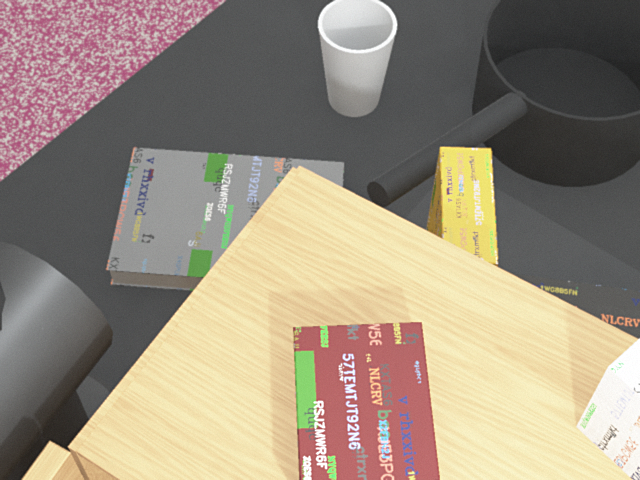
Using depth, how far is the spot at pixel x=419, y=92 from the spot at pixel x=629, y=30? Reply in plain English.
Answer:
Roughly 19.7 centimetres in a straight line.
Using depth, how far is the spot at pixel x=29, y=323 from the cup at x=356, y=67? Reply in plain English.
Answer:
Roughly 40.4 centimetres in a straight line.
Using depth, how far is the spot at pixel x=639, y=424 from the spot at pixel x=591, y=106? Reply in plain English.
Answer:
Roughly 50.6 centimetres in a straight line.
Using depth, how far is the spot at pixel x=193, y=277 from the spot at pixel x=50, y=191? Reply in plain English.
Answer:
Roughly 16.7 centimetres in a straight line.
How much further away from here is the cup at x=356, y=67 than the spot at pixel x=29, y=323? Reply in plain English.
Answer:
It's 29.2 centimetres deeper.
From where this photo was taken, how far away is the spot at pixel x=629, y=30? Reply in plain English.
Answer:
Roughly 96.1 centimetres from the viewpoint.
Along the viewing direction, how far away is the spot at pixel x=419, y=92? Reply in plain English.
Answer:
Estimated at 98.8 centimetres.
